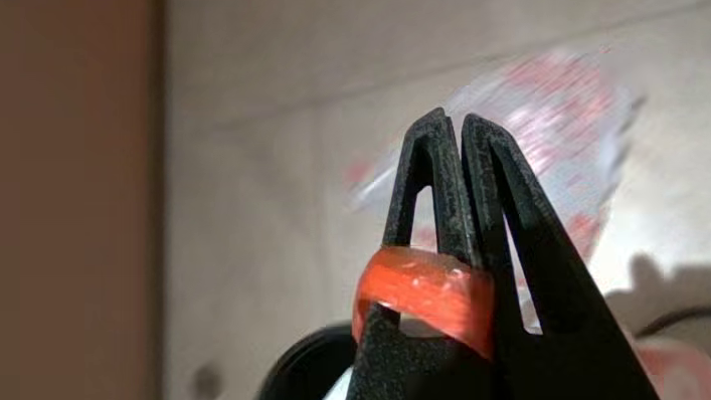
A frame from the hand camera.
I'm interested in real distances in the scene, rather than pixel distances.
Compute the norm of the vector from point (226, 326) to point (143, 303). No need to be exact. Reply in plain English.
distance from point (226, 326) to point (143, 303) is roughly 14 centimetres
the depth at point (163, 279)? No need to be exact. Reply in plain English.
The camera sees point (163, 279) at a depth of 116 centimetres.
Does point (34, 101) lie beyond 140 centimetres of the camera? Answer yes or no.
no
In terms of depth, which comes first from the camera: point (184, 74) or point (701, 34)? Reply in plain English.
Depth-wise, of point (184, 74) and point (701, 34), the nearer is point (701, 34).
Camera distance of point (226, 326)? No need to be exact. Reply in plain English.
The distance between the lens and point (226, 326) is 110 centimetres.
